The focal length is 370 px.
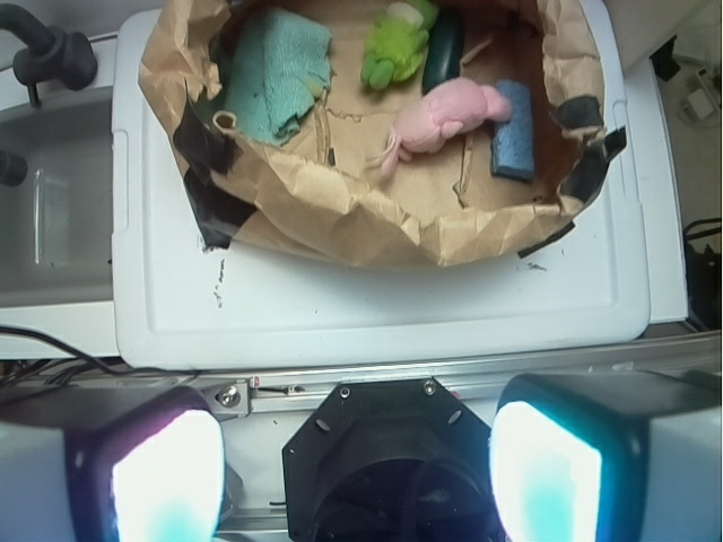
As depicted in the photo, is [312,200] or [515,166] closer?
[312,200]

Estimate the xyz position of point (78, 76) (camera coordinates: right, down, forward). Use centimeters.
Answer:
(-21.8, -16.5, 28.5)

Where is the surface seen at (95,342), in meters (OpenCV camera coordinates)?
(-0.197, 0.053, 0.287)

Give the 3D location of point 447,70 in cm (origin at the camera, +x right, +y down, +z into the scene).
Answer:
(7.7, -15.1, 26.6)

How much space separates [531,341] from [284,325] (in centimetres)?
18.7

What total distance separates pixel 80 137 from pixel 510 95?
1.141 ft

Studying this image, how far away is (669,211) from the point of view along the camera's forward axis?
28.4cm

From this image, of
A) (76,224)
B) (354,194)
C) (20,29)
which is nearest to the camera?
(354,194)

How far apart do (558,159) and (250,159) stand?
212mm

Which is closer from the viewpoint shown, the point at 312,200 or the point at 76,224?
the point at 312,200

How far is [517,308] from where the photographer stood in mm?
280

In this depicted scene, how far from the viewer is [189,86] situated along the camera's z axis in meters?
0.168

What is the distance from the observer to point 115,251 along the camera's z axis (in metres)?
0.282

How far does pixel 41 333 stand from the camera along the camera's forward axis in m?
0.287

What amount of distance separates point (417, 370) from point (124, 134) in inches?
11.45

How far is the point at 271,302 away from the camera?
11.06 inches

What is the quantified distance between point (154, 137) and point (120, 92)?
50 millimetres

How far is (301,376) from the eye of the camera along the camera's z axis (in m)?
0.279

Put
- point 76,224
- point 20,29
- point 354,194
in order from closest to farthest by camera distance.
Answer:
point 354,194 → point 20,29 → point 76,224

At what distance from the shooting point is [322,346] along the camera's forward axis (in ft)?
0.915

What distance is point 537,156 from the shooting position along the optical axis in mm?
266

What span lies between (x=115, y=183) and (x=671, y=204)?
448 millimetres
